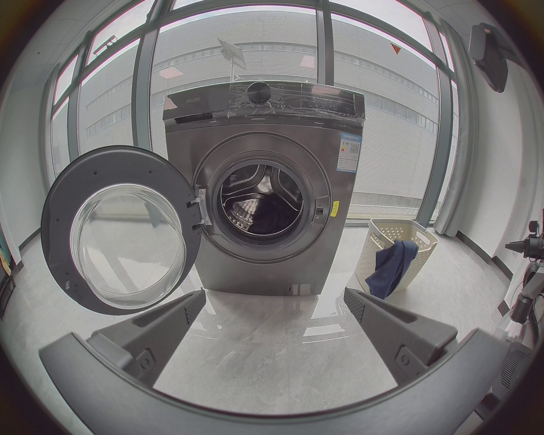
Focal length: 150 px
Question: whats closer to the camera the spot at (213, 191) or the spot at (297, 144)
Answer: The spot at (297, 144).

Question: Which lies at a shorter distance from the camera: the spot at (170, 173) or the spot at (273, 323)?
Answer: The spot at (170, 173).

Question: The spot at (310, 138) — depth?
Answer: 0.357 m.

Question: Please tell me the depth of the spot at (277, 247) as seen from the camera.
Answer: 0.526 m.

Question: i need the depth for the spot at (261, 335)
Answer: 0.496 m.

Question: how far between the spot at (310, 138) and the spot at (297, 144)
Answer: 0.039 m.

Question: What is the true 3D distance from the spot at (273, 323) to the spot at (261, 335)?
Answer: 0.074 m.

